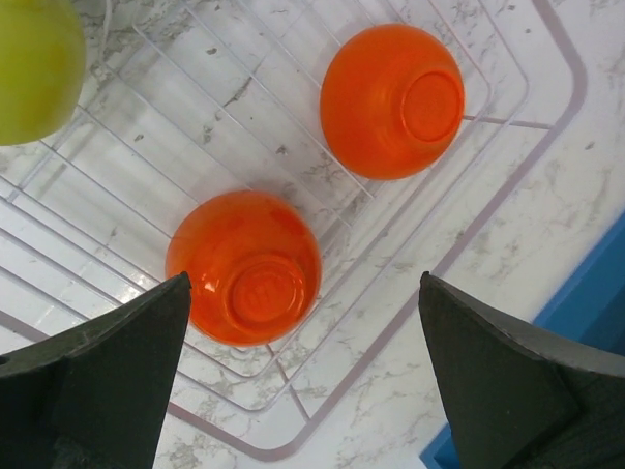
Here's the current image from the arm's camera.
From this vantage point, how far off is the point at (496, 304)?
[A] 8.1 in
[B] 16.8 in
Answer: [B]
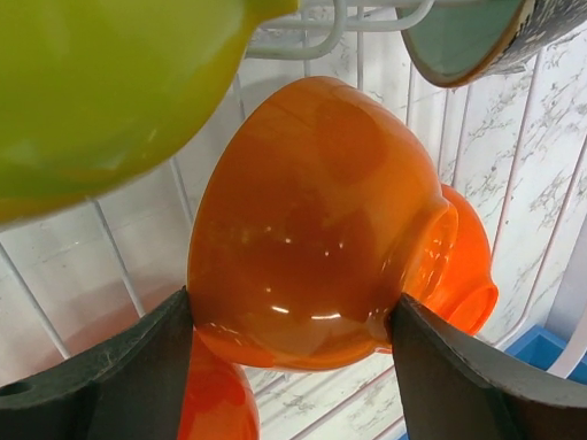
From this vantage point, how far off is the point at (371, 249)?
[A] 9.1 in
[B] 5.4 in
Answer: [B]
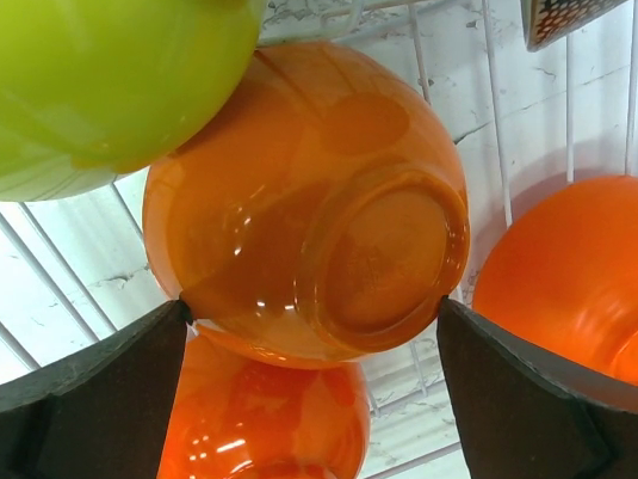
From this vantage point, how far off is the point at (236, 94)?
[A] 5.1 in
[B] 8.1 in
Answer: [A]
